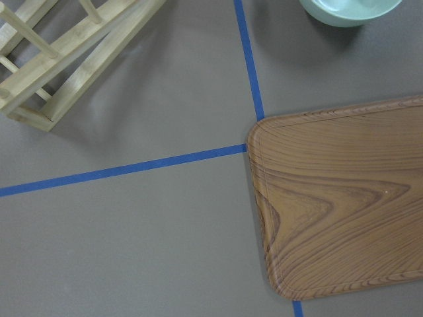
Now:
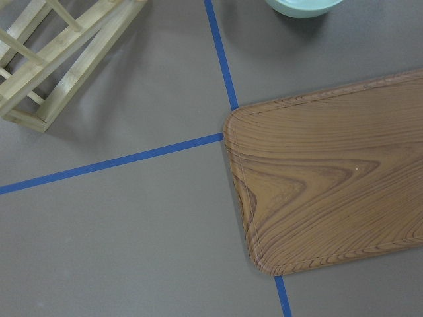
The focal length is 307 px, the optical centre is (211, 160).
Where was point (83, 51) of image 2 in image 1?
[97, 44]
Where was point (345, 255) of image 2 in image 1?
[369, 282]
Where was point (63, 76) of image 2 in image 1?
[74, 71]
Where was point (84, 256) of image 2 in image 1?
[88, 270]
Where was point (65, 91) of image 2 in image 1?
[76, 88]
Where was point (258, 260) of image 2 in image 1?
[278, 284]
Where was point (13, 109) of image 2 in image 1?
[19, 106]
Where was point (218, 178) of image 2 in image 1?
[239, 193]
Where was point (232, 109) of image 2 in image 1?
[258, 119]
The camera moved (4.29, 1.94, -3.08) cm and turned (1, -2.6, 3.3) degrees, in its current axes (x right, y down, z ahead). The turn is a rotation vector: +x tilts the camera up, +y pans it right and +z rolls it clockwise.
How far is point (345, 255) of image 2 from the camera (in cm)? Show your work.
Match in image 1: (369, 282)
Lens distortion: small
Corrected for the turn = (369, 282) rotated by (-1, 2.6, -3.3) degrees = (395, 281)
Parallax in x = 395 − 345 = 50 px
Pixels from centre = 395 − 211 = 184 px
Depth = (focal length × move right − pixels from centre × move ahead) ÷ parallax = (307 × 4.29 − 184 × (-3.08)) ÷ 50 = (1317.03 − (-566.72)) ÷ 50 = 1883.75 ÷ 50 = 37.7 cm
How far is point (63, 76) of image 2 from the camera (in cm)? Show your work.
Match in image 1: (74, 71)
Lens distortion: small
Corrected for the turn = (74, 71) rotated by (-1, 2.6, -3.3) degrees = (86, 86)
Parallax in x = 86 − 63 = 23 px
Pixels from centre = 86 − 211 = -125 px
Depth = (focal length × move right − pixels from centre × move ahead) ÷ parallax = (307 × 4.29 − (-125) × (-3.08)) ÷ 23 = (1317.03 − 385) ÷ 23 = 932.03 ÷ 23 = 40.5 cm
